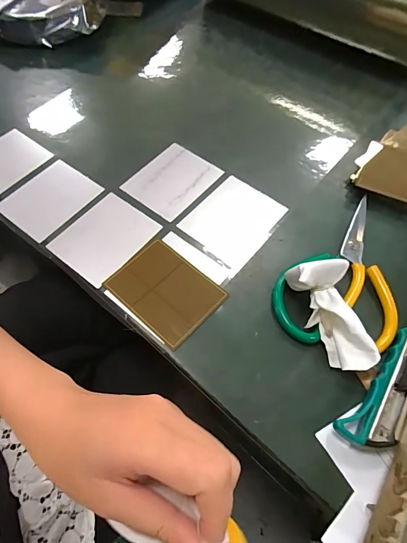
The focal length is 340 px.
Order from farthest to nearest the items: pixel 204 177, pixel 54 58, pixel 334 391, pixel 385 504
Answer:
1. pixel 54 58
2. pixel 204 177
3. pixel 334 391
4. pixel 385 504

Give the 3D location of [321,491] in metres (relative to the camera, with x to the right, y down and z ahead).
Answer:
(0.087, 0.168, 0.259)

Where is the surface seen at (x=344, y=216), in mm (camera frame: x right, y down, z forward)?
(149, -56, 398)

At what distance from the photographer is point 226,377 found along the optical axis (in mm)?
297

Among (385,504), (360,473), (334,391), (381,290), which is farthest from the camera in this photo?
(381,290)

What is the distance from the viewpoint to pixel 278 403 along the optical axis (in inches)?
11.27

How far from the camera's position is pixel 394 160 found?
0.432m

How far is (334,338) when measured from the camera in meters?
0.308

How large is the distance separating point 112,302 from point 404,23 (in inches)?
20.76

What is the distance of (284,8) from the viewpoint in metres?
0.569

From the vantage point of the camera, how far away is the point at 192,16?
606 millimetres

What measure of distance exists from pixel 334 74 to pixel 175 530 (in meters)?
0.603

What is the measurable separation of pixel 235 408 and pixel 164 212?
21.5 cm

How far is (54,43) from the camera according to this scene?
534 millimetres

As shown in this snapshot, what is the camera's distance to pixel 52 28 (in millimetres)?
515

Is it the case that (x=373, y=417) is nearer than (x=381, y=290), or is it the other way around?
(x=373, y=417)

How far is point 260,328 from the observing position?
1.059 feet

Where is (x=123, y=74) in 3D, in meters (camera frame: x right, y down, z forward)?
(-0.122, -0.284, 0.517)

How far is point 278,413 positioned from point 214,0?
66.7 centimetres

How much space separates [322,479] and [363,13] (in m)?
0.587

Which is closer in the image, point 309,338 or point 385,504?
point 385,504

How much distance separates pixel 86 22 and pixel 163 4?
0.170 m

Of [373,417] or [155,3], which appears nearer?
[373,417]
